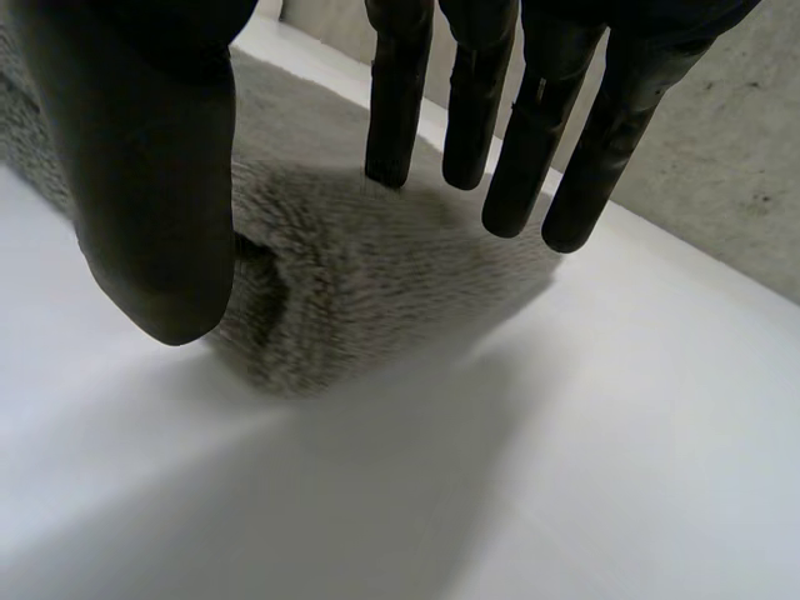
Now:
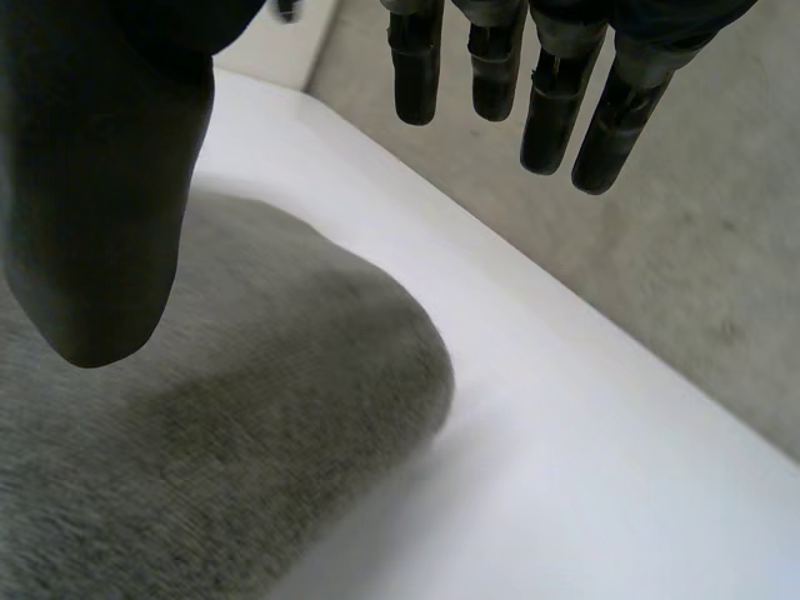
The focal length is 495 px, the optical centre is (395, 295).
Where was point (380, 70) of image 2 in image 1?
out of view
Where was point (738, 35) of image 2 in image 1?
out of view
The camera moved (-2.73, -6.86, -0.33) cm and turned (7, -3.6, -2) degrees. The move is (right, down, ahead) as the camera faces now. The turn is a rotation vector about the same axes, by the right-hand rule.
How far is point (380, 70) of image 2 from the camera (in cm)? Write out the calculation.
Match in image 1: out of view, so can't triangulate
Depth ≈ 81.7 cm
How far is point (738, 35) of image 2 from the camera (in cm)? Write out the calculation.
Match in image 1: out of view, so can't triangulate
Depth ≈ 52.2 cm
